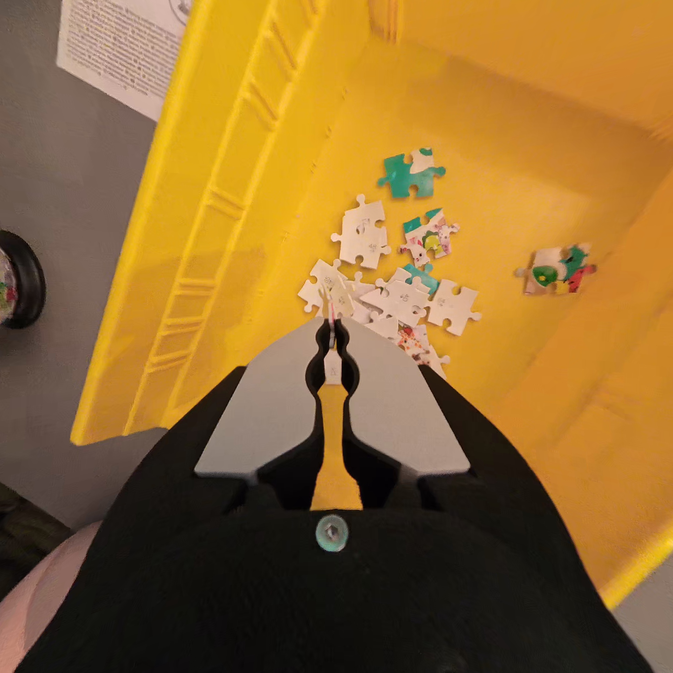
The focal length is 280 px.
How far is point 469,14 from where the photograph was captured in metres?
0.138

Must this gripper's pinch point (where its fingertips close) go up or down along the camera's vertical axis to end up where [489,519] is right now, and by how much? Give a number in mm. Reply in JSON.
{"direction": "down", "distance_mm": 43}

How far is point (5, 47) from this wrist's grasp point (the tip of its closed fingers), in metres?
0.361

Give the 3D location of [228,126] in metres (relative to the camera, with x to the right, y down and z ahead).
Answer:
(-0.047, -0.091, 0.122)

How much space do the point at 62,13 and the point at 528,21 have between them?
320mm

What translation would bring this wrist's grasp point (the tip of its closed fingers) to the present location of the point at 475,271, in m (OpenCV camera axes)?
(0.088, -0.034, 0.032)

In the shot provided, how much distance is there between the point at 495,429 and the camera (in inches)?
2.90

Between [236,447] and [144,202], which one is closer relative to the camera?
[236,447]

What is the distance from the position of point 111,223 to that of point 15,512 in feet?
1.484

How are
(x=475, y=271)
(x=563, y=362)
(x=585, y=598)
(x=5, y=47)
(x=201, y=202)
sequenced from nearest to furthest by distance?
(x=585, y=598), (x=201, y=202), (x=563, y=362), (x=475, y=271), (x=5, y=47)

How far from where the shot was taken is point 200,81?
0.104m

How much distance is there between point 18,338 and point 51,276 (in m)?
0.081

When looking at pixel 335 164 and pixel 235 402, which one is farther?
pixel 335 164

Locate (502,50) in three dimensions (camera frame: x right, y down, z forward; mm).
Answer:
(86, -149, 147)

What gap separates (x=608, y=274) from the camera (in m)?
0.154

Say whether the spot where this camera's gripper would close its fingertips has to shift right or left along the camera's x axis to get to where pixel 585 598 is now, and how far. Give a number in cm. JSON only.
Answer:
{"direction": "right", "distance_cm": 4.1}

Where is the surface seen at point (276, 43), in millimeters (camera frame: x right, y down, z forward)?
(-26, -125, 121)

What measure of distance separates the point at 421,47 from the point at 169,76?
0.573ft

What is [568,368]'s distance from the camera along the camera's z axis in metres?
0.149

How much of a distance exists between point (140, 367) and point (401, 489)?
147mm

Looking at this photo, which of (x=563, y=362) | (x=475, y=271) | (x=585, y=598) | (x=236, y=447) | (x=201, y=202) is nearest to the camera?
(x=585, y=598)

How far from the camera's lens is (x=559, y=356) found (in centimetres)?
15.9

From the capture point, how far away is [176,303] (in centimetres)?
14.7

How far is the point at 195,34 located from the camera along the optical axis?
96mm

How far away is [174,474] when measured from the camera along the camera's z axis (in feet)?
0.209

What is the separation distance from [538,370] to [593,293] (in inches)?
1.99
